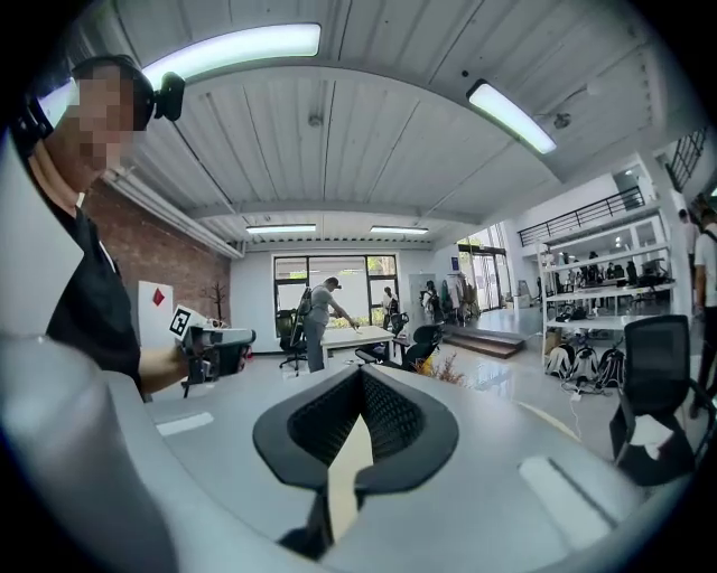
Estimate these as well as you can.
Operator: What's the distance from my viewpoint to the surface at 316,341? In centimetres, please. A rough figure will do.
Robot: 231 centimetres.
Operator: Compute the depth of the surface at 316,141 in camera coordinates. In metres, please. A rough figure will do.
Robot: 1.43 metres.
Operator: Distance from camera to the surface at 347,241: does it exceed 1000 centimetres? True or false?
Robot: False.
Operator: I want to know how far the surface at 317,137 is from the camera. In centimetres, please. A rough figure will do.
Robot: 137 centimetres.
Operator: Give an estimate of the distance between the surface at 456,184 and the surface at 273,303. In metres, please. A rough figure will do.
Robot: 4.71 metres.
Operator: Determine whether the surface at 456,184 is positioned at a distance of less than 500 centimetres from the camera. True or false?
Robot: True.
